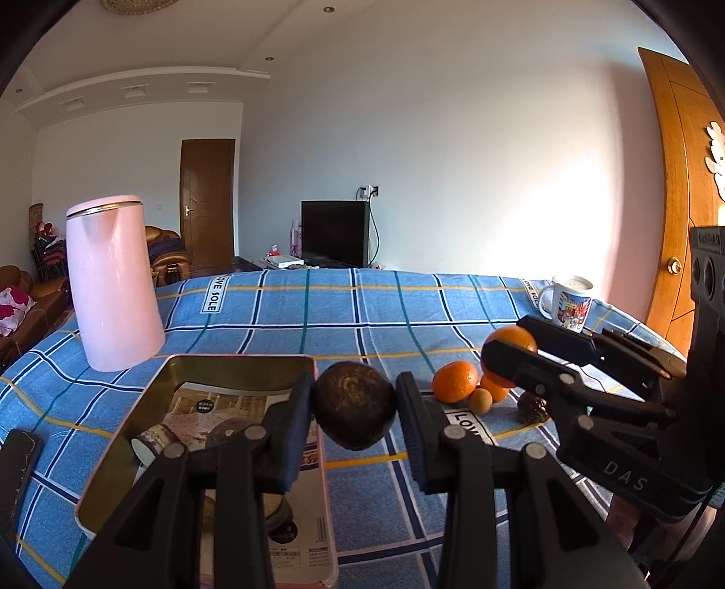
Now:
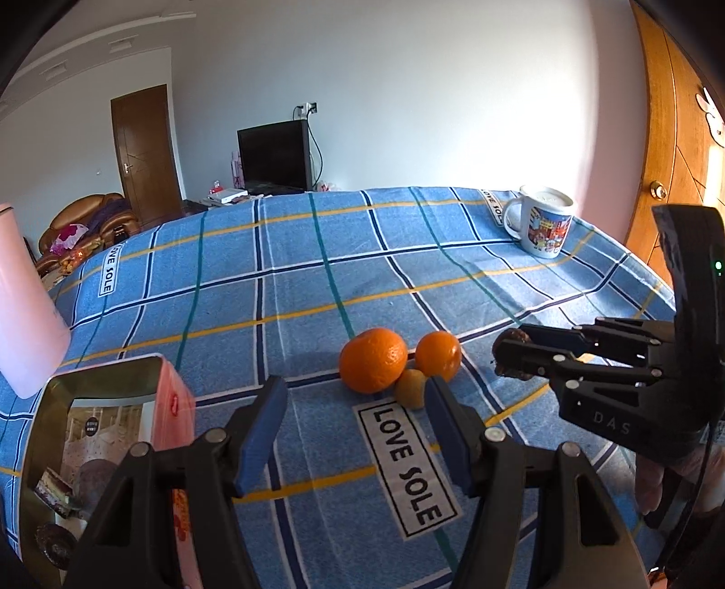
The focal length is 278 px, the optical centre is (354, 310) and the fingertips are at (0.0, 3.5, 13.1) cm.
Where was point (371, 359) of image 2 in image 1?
[457, 377]
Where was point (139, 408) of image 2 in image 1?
[263, 399]
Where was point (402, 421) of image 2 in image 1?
[473, 421]
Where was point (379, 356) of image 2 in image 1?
[462, 376]
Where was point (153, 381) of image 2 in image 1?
[281, 381]
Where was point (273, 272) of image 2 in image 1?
[368, 326]
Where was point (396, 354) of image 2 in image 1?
[471, 376]
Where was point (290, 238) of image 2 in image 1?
[380, 302]
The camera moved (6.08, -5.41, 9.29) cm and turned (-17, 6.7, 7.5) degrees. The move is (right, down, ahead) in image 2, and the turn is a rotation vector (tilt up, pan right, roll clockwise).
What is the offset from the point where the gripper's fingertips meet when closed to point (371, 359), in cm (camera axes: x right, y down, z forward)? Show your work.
Same point in image 1: (457, 377)
Lens distortion: too large to triangulate
Depth by eye ≈ 16.8 cm
Right of the camera = (x − centre x) × depth ÷ focal length = (371 − 354) × 16.8 ÷ 278 = 1.0 cm
Down from the camera = (y − centre y) × depth ÷ focal length = (359 − 310) × 16.8 ÷ 278 = 3.0 cm
From the fingertips = (right, down, depth) − fingertips = (1.0, 3.0, 16.8) − (0.0, 3.5, 13.1) = (1.0, -0.5, 3.7) cm
Between the fingers? no
